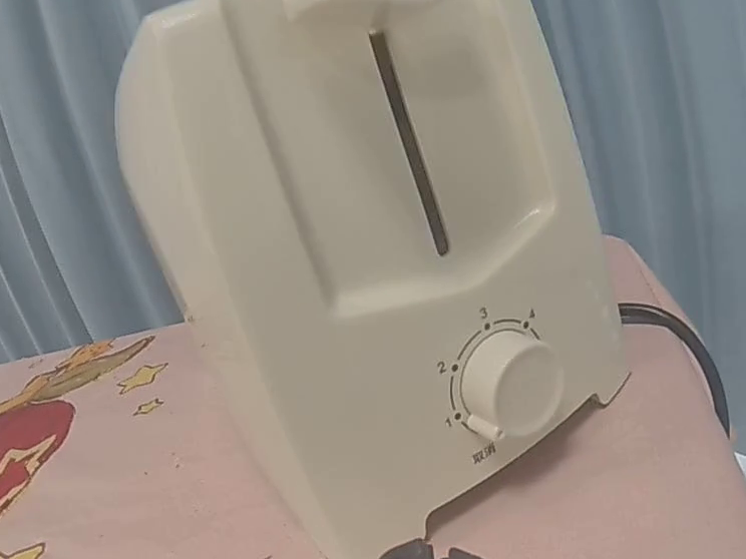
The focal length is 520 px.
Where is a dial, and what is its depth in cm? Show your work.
Position in the image: (511, 375)
Opposite edges: (511, 329), (511, 438)
Size in the image = 438 - 329 = 109 px
Actual size ≈ 3.0 cm
Distance from the camera = focal length × actual size / size in the image = 520 × 3.0 / 109 = 14.3 cm
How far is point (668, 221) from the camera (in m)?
0.824
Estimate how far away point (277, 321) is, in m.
0.117
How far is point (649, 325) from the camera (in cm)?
22.9
